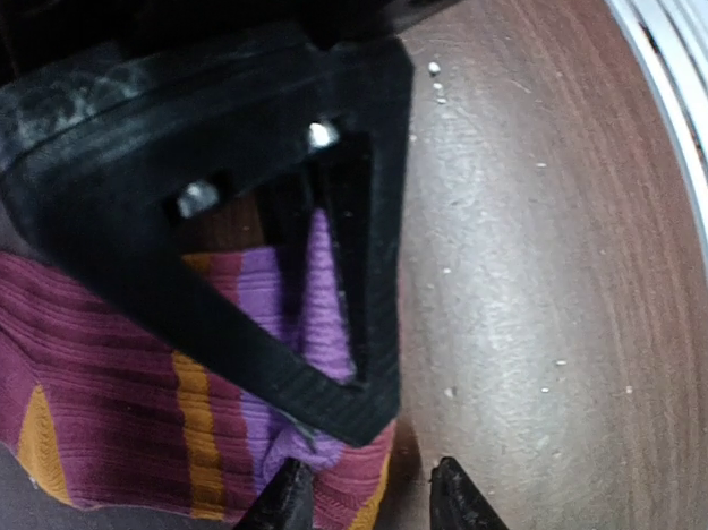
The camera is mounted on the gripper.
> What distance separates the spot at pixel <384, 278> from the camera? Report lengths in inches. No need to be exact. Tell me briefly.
Looks like 3 inches.
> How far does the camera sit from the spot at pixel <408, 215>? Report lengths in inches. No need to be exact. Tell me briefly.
4 inches.
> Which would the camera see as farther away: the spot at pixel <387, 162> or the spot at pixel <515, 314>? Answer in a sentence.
The spot at pixel <515, 314> is farther.
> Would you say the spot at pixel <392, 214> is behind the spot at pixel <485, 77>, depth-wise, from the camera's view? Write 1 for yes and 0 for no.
0
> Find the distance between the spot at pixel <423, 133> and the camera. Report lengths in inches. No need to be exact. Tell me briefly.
5 inches from the camera.
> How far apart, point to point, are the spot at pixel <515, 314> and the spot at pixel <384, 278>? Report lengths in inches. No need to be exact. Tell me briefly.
Close to 2 inches.
